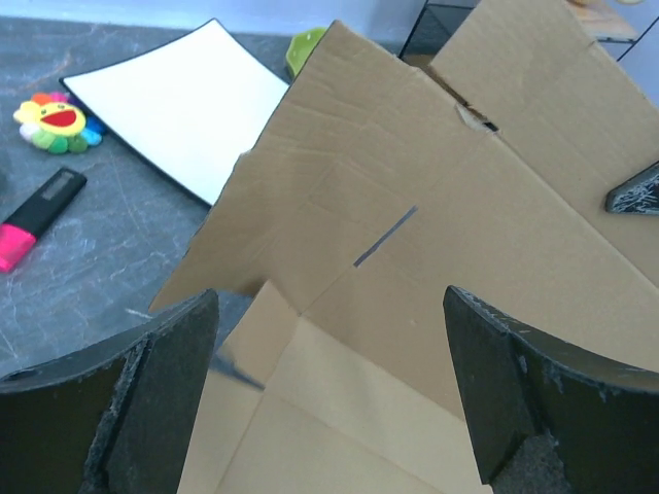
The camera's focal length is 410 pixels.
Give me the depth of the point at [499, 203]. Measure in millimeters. 236 millimeters
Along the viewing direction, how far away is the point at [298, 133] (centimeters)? 20.0 centimeters
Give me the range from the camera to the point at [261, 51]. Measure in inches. 21.6 inches
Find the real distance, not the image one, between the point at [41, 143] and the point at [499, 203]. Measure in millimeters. 386 millimeters
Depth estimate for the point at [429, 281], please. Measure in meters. 0.276 meters
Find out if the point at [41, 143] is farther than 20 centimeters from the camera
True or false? True
